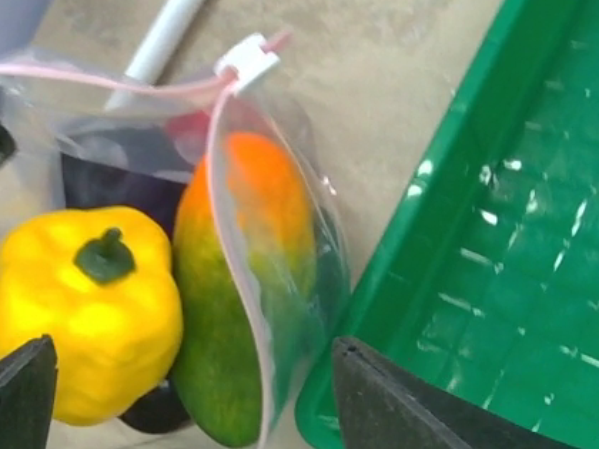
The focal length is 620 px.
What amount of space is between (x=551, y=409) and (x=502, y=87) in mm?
170

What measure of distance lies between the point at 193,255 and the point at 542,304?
0.21 metres

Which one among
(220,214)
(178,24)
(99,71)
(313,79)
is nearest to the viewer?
(220,214)

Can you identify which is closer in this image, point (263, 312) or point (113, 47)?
point (263, 312)

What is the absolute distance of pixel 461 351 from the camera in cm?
35.7

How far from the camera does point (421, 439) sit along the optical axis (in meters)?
0.10

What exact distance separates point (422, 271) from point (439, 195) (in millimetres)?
46

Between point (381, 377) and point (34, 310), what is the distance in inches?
4.86

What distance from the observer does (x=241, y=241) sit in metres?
0.17

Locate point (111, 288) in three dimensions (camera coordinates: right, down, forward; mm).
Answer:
(-64, 22, 204)

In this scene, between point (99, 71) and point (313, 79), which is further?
point (99, 71)

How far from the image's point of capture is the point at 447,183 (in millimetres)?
343

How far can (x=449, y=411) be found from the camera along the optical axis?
0.334ft

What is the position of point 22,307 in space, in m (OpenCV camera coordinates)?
(-0.091, 0.027, 0.191)

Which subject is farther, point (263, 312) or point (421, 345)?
point (421, 345)

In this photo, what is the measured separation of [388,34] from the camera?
444 millimetres

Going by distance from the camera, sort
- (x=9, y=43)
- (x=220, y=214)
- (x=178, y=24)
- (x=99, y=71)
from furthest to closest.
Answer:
(x=9, y=43) > (x=99, y=71) > (x=178, y=24) > (x=220, y=214)

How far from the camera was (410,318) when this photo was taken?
0.36 meters

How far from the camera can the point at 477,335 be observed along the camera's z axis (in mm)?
357

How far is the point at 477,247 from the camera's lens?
0.37 m

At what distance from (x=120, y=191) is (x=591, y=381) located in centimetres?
25.0

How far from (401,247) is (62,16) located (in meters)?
0.44

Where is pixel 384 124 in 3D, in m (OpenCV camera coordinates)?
(0.053, -0.065, 0.422)
